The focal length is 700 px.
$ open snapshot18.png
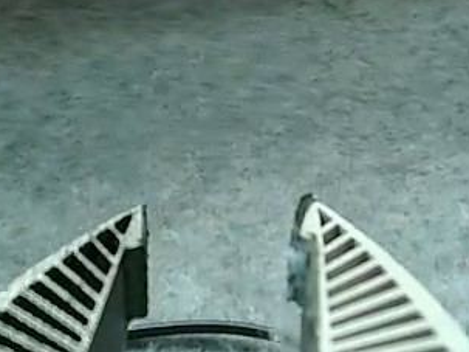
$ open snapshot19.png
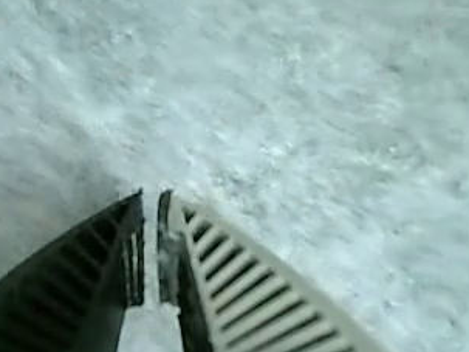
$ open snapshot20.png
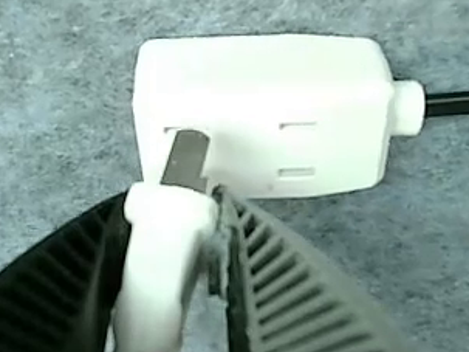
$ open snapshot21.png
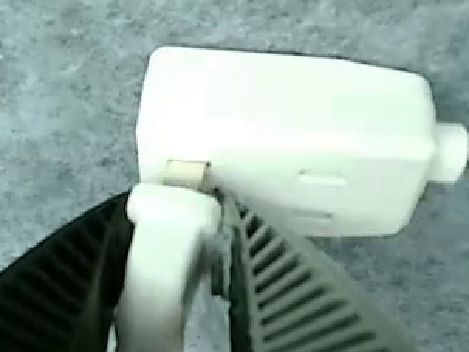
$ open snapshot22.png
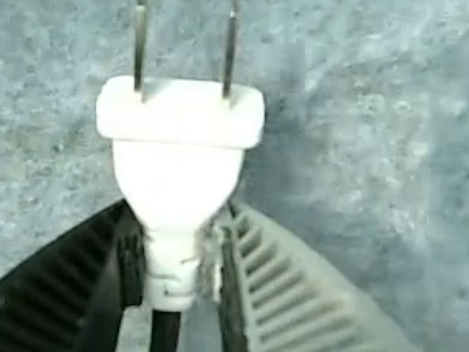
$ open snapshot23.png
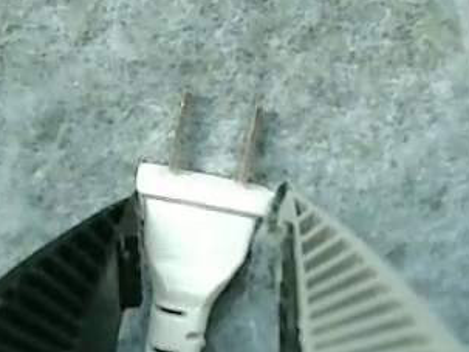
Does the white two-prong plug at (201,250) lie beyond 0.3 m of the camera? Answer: No
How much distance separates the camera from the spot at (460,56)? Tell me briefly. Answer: Estimated at 0.127 m.
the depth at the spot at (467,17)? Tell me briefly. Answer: About 0.126 m from the camera.
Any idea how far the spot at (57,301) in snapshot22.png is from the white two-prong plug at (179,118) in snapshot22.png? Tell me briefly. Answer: Around 0.031 m.
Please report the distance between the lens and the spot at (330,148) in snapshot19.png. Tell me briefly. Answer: Approximately 0.134 m.
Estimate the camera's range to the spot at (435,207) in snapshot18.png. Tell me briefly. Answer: 0.245 m, roughly.
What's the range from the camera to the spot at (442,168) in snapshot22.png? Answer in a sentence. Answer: It's 0.140 m away.
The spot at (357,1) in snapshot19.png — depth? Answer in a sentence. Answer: The camera is 0.119 m from the spot at (357,1) in snapshot19.png.
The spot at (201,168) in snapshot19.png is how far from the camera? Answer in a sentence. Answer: The spot at (201,168) in snapshot19.png sits about 0.136 m away.
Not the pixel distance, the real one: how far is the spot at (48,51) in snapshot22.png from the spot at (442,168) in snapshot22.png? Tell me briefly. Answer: Estimated: 0.079 m.
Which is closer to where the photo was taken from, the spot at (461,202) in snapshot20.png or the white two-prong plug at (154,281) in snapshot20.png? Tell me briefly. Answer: The white two-prong plug at (154,281) in snapshot20.png, I think.
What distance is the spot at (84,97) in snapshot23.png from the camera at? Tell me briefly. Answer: About 0.123 m.
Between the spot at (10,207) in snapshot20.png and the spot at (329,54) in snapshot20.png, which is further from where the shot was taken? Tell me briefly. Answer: The spot at (10,207) in snapshot20.png, I'd say.
